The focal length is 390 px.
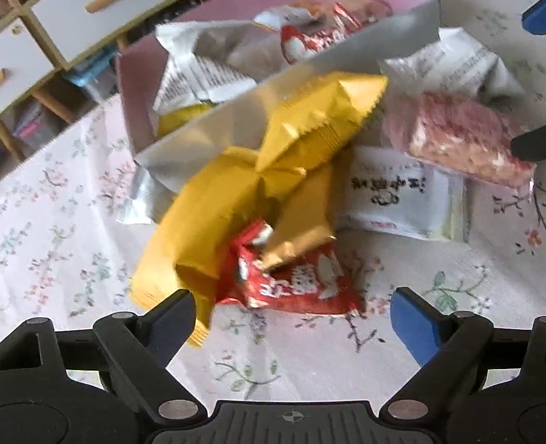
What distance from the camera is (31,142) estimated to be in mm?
1015

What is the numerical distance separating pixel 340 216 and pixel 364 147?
0.046 metres

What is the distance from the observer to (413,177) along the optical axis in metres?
0.194

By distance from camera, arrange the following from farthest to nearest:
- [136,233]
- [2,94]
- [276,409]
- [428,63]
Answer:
[2,94]
[136,233]
[428,63]
[276,409]

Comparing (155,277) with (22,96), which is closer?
(155,277)

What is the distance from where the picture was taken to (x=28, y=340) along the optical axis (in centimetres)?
8.1

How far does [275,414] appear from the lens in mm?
61

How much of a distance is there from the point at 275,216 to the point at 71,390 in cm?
14.9

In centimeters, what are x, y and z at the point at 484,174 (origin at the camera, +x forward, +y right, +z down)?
(18.1, 11.0, -2.4)

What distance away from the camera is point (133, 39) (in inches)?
37.98

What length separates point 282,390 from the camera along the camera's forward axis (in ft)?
0.590

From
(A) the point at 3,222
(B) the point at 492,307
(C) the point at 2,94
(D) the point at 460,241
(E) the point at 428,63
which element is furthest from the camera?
(C) the point at 2,94

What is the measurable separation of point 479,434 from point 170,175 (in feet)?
0.794

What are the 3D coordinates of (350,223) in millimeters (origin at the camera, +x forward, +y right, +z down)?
(208, 42, 1)

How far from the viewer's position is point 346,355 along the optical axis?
179mm

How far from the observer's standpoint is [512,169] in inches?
6.73

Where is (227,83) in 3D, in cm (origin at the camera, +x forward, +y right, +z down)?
(26.2, -3.3, -9.7)

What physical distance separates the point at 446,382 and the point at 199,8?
40.1 centimetres

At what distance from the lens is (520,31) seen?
0.259m

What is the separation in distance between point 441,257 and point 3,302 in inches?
13.52

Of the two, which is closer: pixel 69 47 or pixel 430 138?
pixel 430 138

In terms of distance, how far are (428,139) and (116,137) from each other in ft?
0.952

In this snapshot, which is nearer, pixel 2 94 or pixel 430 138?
pixel 430 138
